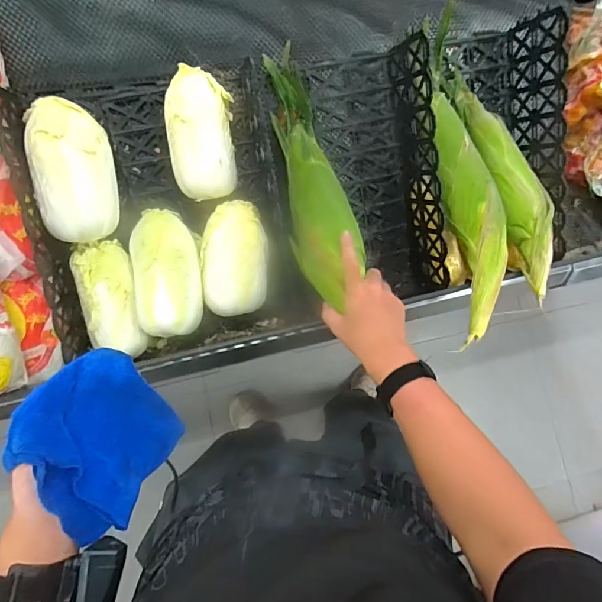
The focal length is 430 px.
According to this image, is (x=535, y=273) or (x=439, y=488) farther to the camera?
(x=535, y=273)

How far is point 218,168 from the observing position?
0.575 metres

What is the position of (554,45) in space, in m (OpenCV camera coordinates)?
(0.364, -0.365, 0.611)

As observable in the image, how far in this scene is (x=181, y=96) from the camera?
55.1 centimetres

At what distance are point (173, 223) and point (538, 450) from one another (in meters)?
1.469

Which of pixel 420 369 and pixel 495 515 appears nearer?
pixel 495 515

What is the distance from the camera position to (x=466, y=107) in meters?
0.674

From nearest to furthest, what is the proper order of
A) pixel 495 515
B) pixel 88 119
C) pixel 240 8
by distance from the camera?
pixel 495 515
pixel 88 119
pixel 240 8

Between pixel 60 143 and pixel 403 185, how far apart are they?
510 mm

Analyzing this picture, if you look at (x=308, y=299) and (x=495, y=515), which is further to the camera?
(x=308, y=299)

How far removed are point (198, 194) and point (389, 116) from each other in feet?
1.087

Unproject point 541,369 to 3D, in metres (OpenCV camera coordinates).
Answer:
(0.840, 0.240, 1.488)

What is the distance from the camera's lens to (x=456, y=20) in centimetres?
66.3

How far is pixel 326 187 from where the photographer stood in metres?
0.596

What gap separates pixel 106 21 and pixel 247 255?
36.7 centimetres

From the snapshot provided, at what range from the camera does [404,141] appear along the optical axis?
699 mm

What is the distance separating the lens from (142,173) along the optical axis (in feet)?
2.060

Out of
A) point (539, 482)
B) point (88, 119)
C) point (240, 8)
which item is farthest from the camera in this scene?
point (539, 482)

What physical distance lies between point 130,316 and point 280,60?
1.418ft

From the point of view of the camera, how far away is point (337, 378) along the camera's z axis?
1.367m

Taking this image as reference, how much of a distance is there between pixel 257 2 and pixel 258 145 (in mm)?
188

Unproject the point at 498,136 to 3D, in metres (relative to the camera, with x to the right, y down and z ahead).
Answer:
(0.300, -0.249, 0.648)

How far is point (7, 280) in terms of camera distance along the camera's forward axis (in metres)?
0.561
